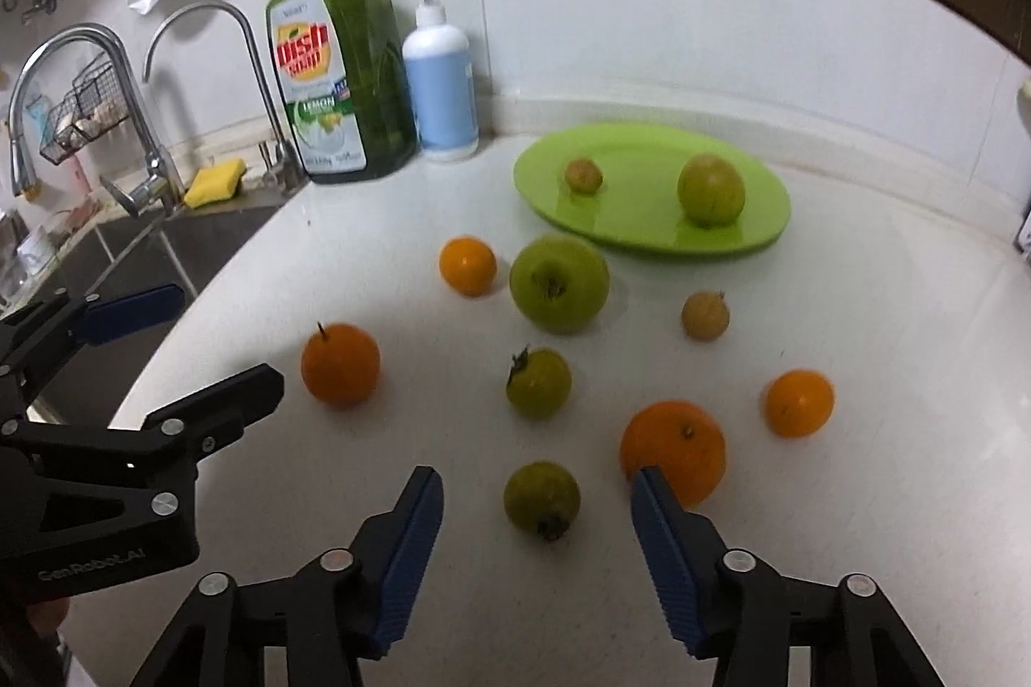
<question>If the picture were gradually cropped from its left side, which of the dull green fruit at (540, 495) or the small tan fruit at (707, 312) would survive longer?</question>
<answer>the small tan fruit</answer>
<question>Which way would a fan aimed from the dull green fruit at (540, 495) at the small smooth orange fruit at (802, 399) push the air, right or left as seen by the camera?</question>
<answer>right</answer>
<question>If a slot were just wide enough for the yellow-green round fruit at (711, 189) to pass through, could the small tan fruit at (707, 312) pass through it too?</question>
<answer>yes</answer>
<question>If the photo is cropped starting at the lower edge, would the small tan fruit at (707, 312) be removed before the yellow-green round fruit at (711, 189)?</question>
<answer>yes</answer>
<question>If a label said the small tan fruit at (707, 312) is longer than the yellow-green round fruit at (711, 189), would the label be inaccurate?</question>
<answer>yes</answer>
